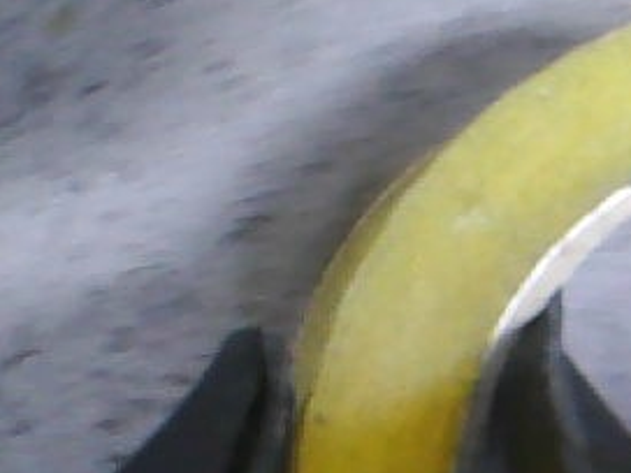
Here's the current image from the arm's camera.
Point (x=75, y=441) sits 16.2 cm from the camera.
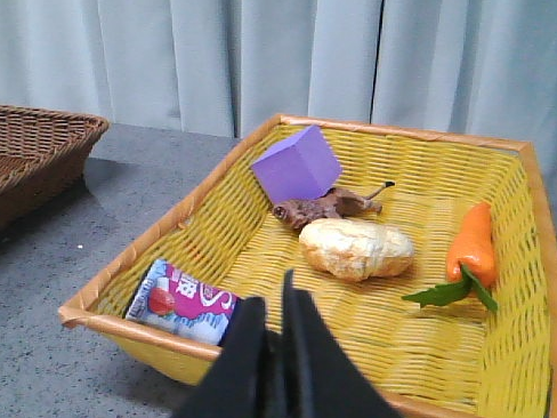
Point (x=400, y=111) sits 74.3 cm from the camera.
